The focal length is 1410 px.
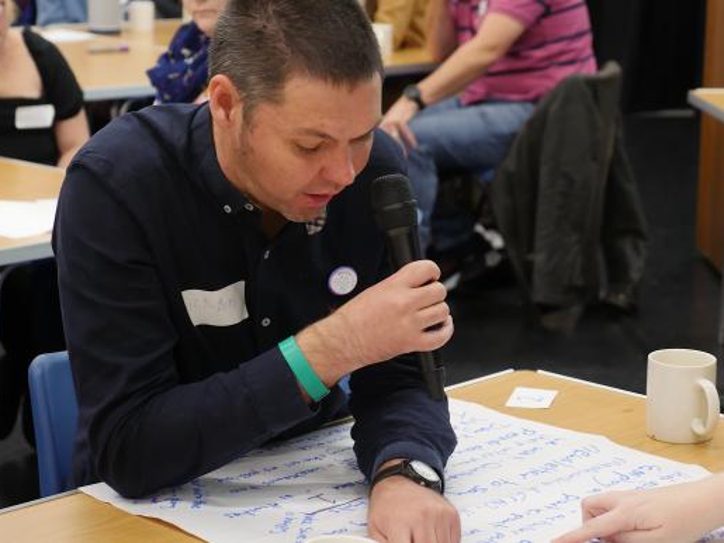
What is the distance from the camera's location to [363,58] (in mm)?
1580

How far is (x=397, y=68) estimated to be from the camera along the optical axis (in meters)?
5.15

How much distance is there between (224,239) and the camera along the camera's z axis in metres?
1.74

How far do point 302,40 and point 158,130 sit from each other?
0.30 metres

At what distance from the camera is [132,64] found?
16.7 feet

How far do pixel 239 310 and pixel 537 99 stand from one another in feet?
10.2

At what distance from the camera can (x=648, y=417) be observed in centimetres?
176

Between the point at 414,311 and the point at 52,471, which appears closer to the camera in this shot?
the point at 414,311

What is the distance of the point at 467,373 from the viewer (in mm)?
4236

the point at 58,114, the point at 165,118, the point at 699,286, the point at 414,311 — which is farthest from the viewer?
the point at 699,286

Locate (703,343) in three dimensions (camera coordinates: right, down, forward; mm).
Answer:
(1093, 232, 4525)

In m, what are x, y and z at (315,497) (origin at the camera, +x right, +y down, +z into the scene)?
(-0.05, 0.25, 1.59)

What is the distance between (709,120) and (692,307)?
0.81 meters

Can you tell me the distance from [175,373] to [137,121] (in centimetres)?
34

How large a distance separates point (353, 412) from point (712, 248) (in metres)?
3.85

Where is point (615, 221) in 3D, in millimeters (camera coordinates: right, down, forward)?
(829, -163, 4627)

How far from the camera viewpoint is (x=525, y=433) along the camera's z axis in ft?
5.80

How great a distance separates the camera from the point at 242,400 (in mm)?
1579

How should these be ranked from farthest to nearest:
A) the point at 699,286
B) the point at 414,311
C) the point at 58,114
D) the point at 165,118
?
the point at 699,286
the point at 58,114
the point at 165,118
the point at 414,311

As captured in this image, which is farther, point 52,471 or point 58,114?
point 58,114

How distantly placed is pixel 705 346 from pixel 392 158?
2.86 m

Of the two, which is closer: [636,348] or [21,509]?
[21,509]

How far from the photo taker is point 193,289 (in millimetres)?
1741
